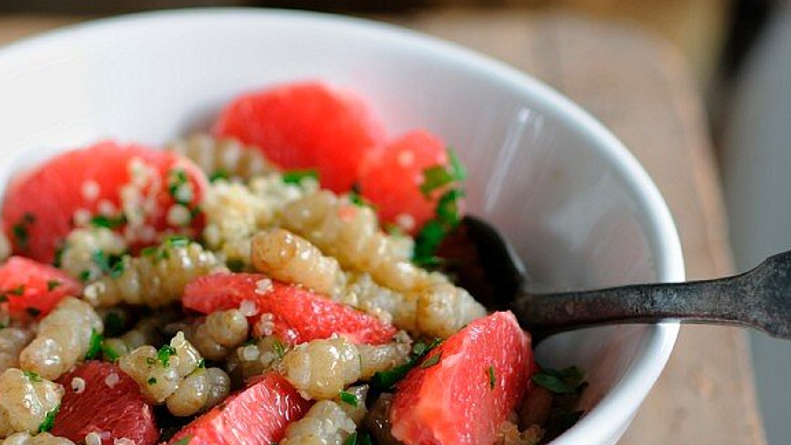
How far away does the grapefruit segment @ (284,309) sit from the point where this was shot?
574 mm
